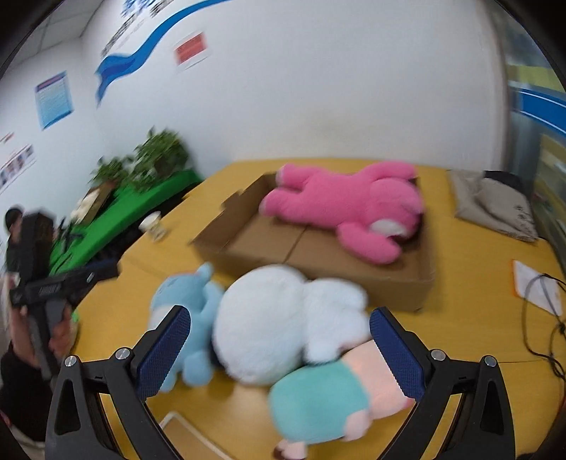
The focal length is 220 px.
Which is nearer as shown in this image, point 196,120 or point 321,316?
point 321,316

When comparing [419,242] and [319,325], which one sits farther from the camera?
[419,242]

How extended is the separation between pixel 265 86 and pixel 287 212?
0.670 meters

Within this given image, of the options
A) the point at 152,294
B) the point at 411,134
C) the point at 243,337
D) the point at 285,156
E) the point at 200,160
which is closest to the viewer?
the point at 243,337

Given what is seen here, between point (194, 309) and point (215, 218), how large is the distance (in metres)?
0.234

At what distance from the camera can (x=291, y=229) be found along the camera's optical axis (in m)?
0.510

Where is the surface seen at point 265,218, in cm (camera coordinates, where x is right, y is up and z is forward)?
(-4.1, 6.8, 57.4)

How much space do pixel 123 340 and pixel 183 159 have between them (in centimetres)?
114.1

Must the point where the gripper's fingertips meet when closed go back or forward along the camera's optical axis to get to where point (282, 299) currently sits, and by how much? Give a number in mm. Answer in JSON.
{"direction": "forward", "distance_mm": 99}

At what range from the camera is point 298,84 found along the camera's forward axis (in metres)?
0.711

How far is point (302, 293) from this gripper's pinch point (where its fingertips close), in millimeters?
117

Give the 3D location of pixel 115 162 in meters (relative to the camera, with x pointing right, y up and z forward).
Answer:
(-1.556, 0.770, 1.508)

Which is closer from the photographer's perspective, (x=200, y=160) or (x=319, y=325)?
(x=319, y=325)

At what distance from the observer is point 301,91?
72.9 centimetres

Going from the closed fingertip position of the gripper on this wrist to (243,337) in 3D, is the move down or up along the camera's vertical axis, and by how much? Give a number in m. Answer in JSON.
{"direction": "down", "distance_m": 0.061}

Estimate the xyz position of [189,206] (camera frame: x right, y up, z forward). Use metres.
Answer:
(-0.352, 0.145, 0.779)

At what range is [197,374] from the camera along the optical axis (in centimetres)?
23.8

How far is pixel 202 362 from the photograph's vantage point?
0.249 meters

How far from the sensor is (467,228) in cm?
38.2

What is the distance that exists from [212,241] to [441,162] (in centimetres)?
88.0

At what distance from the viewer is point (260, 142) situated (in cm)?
97.1

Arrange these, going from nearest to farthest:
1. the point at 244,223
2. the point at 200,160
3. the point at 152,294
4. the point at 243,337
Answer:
1. the point at 243,337
2. the point at 152,294
3. the point at 244,223
4. the point at 200,160

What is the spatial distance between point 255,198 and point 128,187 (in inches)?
54.87

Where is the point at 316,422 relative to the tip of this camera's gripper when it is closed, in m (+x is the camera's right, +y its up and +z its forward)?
(0.030, -0.118, 0.010)

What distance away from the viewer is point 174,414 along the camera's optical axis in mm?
218

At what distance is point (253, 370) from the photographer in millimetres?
199

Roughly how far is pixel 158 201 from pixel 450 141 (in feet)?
4.806
